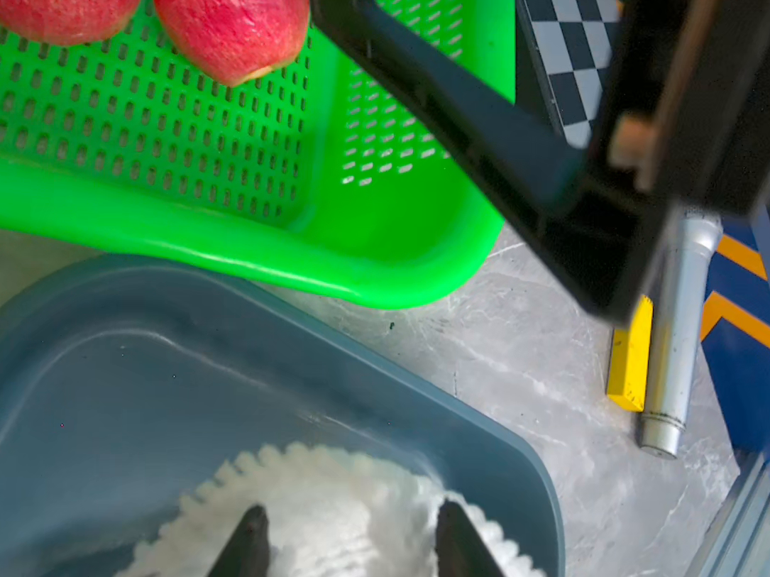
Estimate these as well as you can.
The horizontal offset in the image from the tool tip to the yellow block at (629, 357) is 21.7 centimetres right.
The yellow block at (629, 357) has a depth from the camera of 37.7 centimetres.
